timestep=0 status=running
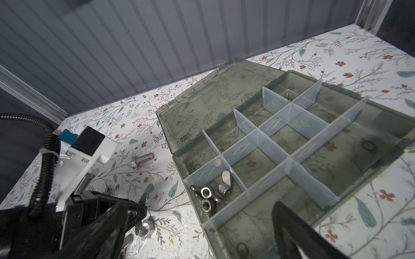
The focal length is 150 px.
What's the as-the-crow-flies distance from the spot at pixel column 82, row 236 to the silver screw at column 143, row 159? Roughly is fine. Around 29 cm.
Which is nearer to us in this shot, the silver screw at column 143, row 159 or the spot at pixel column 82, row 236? The spot at pixel column 82, row 236.
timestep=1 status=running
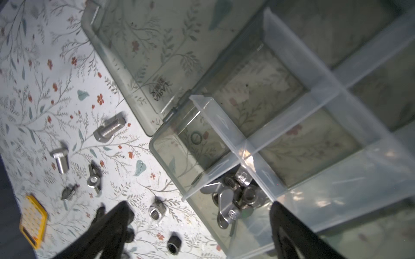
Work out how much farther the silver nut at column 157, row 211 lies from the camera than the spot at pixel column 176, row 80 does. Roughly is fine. Around 4 cm.
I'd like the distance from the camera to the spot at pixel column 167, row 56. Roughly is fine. Around 18 cm.
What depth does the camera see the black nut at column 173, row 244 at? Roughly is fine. Around 22 cm.
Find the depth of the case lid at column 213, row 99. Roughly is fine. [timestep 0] Around 41 cm.
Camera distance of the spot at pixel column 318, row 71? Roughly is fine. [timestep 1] Around 9 cm.
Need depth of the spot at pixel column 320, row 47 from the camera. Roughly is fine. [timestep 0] Around 38 cm.
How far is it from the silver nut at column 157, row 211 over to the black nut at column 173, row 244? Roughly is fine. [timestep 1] Around 5 cm.
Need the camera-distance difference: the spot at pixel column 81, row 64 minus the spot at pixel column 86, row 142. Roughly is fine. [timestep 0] Around 35 cm.
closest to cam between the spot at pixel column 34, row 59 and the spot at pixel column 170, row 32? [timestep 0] The spot at pixel column 170, row 32.
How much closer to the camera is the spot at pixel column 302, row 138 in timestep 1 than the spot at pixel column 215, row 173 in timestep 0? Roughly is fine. 12 cm.
